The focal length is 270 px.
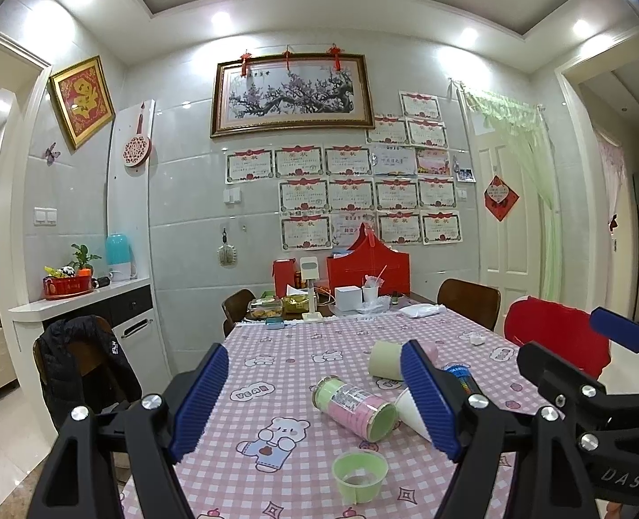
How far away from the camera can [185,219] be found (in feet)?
4.76

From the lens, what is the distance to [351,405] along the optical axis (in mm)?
357

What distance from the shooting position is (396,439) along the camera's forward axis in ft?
1.10

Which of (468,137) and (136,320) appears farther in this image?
(468,137)

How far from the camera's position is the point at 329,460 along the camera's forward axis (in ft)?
1.00

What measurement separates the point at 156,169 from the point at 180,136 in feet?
0.81

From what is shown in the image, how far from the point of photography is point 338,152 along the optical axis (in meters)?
1.48

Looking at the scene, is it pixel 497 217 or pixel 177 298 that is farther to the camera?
pixel 497 217

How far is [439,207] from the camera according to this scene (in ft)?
5.04

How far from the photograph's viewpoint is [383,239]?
60.09 inches

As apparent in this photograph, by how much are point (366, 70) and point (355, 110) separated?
33.4 cm

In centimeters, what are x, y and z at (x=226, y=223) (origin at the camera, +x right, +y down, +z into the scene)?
(-51.9, -20.4, 147.0)

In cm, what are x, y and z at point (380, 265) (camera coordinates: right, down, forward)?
(29.7, 2.8, 131.6)

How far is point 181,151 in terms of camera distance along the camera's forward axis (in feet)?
4.67

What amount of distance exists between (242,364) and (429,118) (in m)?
1.71

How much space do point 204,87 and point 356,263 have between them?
1451 mm

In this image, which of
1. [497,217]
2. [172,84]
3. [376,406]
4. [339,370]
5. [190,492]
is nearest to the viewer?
[190,492]

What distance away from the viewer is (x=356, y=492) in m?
0.21

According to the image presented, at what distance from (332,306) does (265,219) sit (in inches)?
24.80

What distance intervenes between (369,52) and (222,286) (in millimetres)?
1800

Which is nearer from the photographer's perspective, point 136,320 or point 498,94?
point 136,320

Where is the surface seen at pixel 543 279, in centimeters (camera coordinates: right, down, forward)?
(192.2, 14.2, 176.1)

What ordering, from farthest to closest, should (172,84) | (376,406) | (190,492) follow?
1. (172,84)
2. (376,406)
3. (190,492)
